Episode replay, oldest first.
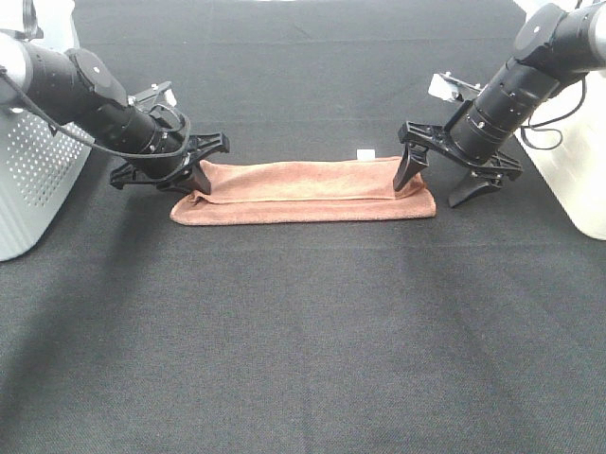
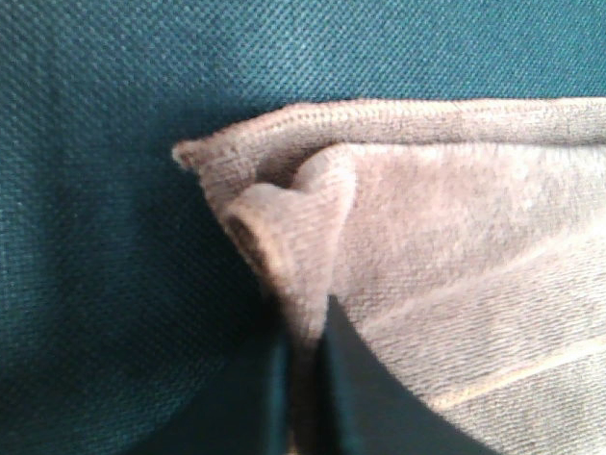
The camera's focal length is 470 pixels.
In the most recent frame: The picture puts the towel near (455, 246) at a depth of 0.14m.
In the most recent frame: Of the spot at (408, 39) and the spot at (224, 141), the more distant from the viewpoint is the spot at (408, 39).
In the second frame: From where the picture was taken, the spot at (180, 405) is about 0.11m away.
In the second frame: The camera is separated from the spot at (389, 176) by 0.13m.
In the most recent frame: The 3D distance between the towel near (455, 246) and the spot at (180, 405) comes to 0.08m.
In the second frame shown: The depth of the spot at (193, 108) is 0.11m.
